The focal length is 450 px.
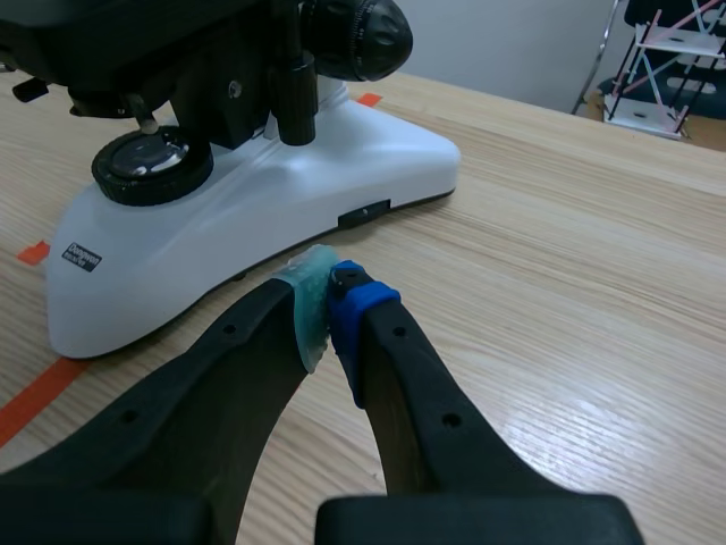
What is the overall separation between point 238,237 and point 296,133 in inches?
2.83

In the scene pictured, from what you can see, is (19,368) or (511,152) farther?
(511,152)

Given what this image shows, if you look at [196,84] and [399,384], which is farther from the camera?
[196,84]

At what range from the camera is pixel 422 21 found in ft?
3.91

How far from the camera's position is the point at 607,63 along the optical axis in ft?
3.51

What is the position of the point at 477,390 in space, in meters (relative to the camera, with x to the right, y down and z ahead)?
(0.060, 0.068, 0.251)

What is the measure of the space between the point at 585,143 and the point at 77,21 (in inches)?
16.32

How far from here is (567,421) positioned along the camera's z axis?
23.8cm

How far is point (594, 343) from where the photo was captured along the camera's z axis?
0.891 ft

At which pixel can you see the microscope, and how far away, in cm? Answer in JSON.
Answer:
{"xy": [228, 227], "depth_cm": 26.2}

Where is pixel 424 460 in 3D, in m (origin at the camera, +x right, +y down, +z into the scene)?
(0.008, 0.026, 0.061)

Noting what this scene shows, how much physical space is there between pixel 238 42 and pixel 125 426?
0.753 ft

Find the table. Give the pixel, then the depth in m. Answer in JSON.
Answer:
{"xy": [590, 261], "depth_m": 0.318}

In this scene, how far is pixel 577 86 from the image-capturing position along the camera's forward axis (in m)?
1.21

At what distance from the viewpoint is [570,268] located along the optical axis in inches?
12.32

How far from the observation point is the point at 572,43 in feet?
3.72

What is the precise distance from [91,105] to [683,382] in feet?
1.13

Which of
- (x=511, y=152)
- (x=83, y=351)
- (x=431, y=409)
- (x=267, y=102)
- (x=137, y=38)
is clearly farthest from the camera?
(x=511, y=152)

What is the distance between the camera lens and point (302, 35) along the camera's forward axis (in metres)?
0.26
